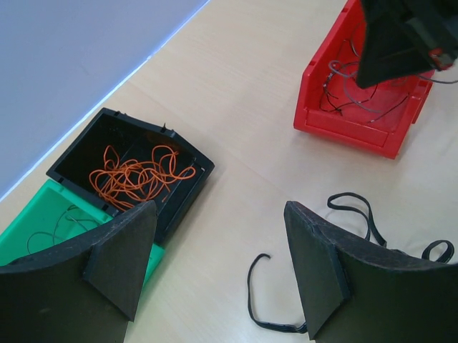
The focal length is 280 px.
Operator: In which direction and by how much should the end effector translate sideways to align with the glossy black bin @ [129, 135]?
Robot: left 143 millimeters
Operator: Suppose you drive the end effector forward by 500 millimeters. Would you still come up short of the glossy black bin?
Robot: no
